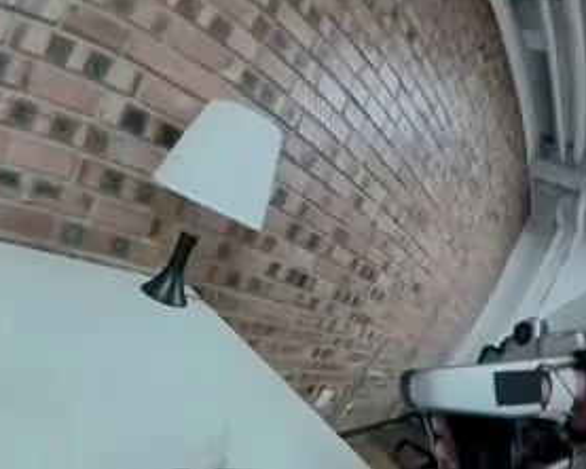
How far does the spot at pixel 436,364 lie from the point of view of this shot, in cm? 262.2cm.
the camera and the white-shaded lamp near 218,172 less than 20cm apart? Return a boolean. False
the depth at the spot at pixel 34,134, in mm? Roughly 430mm from the viewpoint.
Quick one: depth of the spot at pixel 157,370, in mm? It's roughly 321mm from the lens.
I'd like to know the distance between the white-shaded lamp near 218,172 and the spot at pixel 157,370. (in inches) About 12.4in.
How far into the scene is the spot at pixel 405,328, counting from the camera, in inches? It's 68.9in away.
